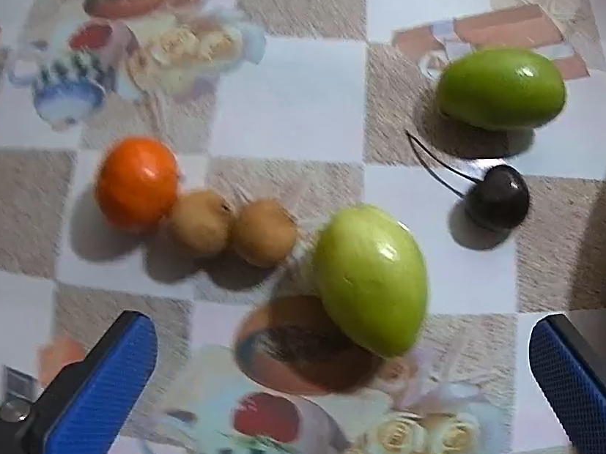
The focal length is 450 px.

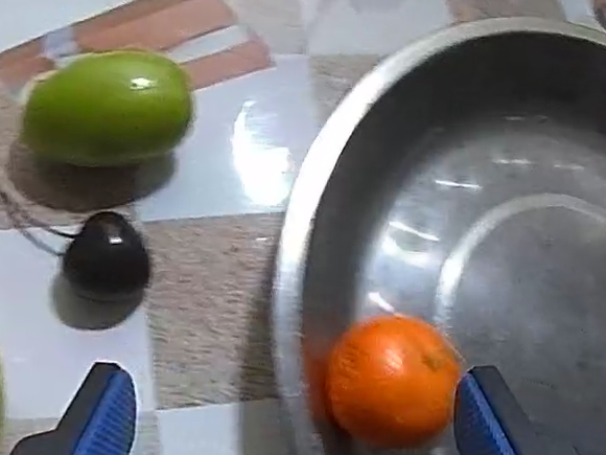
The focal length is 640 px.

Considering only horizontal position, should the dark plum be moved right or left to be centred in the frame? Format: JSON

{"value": "right"}

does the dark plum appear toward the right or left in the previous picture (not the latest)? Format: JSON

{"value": "right"}

